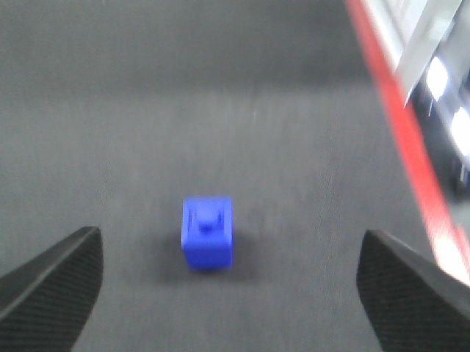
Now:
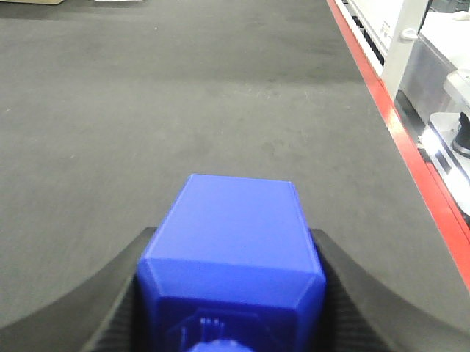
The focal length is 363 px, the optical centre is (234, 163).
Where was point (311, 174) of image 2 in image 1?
[309, 262]
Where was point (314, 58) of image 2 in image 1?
[312, 38]
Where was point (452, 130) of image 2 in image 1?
[464, 70]
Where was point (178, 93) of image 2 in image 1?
[137, 119]
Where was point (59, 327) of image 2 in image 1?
on the gripper
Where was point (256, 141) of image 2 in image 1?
[240, 204]
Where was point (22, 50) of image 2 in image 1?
out of view
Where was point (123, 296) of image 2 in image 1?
on the gripper
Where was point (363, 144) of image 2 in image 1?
[375, 202]
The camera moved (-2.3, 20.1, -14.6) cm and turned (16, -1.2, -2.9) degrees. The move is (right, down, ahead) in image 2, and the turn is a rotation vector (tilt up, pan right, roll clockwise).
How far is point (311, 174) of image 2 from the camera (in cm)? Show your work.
In image 1: (309, 262)
Lens distortion: small
Without the rotation = (309, 262) rotated by (-16, 1.2, 2.9) degrees = (319, 389)
Shift in y = 389 − 174 = 215 px
Pixels from centre = 389 − 163 = 226 px
Depth = (focal length × move down − pixels from centre × move ahead) ÷ shift = (363 × 20.1 − 226 × (-14.6)) ÷ 215 = (7296.3 − (-3299.6)) ÷ 215 = 10595.9 ÷ 215 = 49.3 cm
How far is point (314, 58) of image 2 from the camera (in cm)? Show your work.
In image 1: (312, 38)
Lens distortion: small
Without the rotation = (312, 38) rotated by (-16, 1.2, 2.9) degrees = (319, 148)
Shift in y = 148 − 58 = 90 px
Pixels from centre = 148 − 163 = -15 px
Depth = (focal length × move down − pixels from centre × move ahead) ÷ shift = (363 × 20.1 − (-15) × (-14.6)) ÷ 90 = (7296.3 − 219) ÷ 90 = 7077.3 ÷ 90 = 78.6 cm
